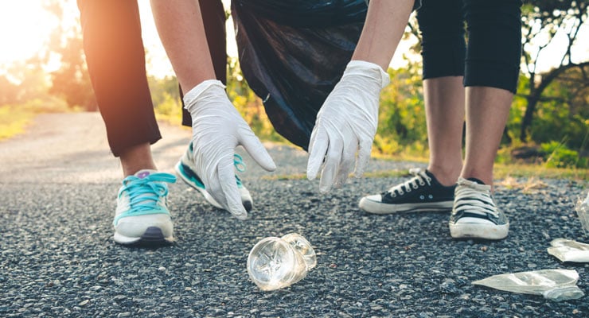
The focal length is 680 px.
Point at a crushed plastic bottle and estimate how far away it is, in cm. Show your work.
Pixel: (538, 283)
Opposite edges: (473, 281), (582, 290)
Span in the image = sqrt((582 - 473)**2 + (290 - 281)**2) = 109 px
Physical span ~ 15.4 cm
Depth = focal length * physical span / span in the image = 680 * 15.4 / 109 = 96.1 cm
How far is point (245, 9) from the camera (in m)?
1.26
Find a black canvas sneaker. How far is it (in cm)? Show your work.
Pixel: (411, 195)
Opposite edges: (359, 204), (454, 188)
Span in the image = sqrt((454 - 359)**2 + (204 - 188)**2) = 96 px
Physical span ~ 19.4 cm
Depth = focal length * physical span / span in the image = 680 * 19.4 / 96 = 137.4 cm
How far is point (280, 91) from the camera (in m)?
1.27
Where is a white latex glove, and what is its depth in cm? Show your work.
Pixel: (220, 143)
Opposite edges: (204, 81), (239, 218)
Span in the image = sqrt((239 - 204)**2 + (218 - 81)**2) = 141 px
Physical span ~ 22.3 cm
Depth = focal length * physical span / span in the image = 680 * 22.3 / 141 = 107.5 cm
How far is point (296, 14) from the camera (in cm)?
123.3
